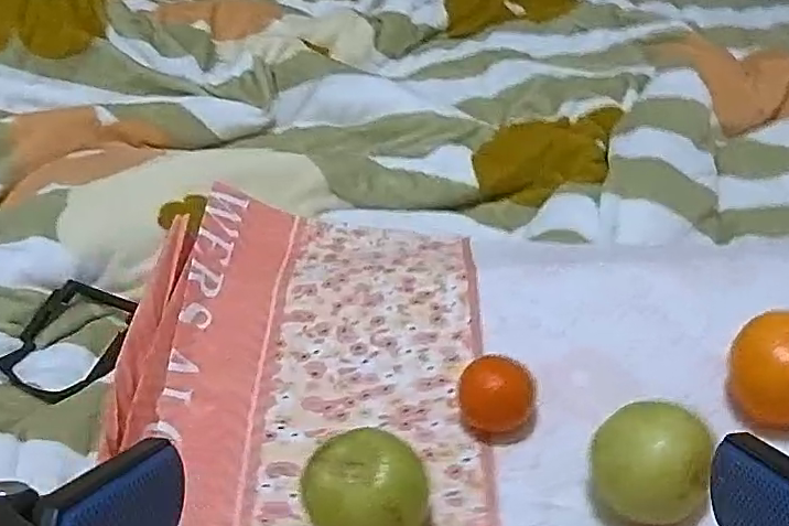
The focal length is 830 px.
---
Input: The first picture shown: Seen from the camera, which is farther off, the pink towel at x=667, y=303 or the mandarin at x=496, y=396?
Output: The pink towel
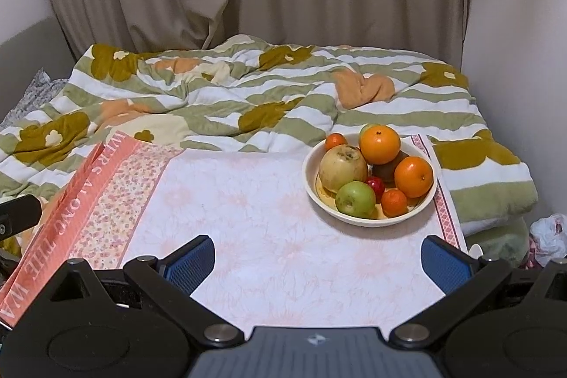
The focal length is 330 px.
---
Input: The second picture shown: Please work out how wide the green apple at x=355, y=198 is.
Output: 0.053 m
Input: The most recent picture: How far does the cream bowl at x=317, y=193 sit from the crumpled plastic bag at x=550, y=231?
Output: 0.684 m
